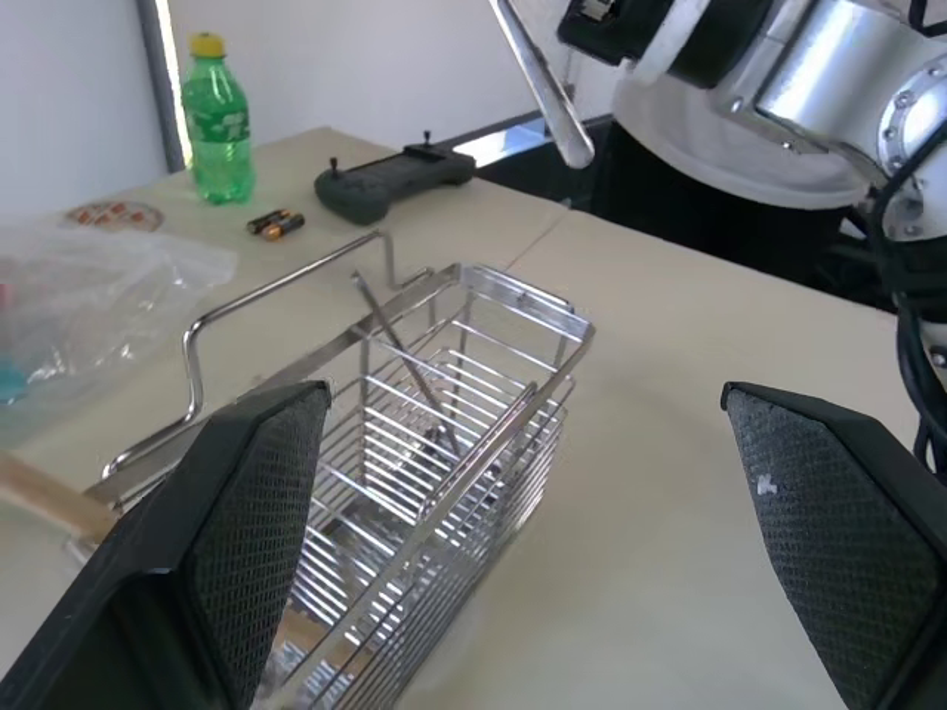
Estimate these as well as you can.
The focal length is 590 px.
Since the green bottle at x=219, y=123 won't move, the black controller at x=394, y=172 must go to the left in the image to meet it.
the location of the green bottle at x=219, y=123 relative to the small battery at x=277, y=227, in camera left/right, up/down, forward/back: 2 in to the left, 4 in up and 0 in back
